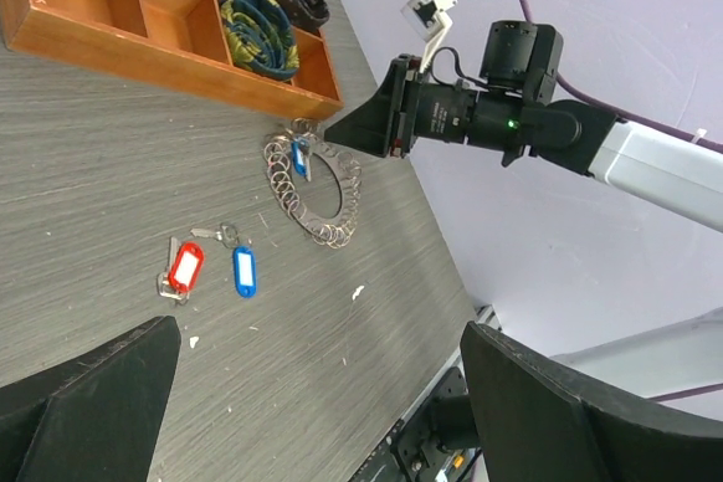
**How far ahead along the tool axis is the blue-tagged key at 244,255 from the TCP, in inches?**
9 inches

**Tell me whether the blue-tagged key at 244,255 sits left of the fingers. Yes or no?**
Yes

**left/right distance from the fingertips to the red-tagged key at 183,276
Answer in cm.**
Left by 11 centimeters

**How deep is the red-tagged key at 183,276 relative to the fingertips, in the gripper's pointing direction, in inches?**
7 inches

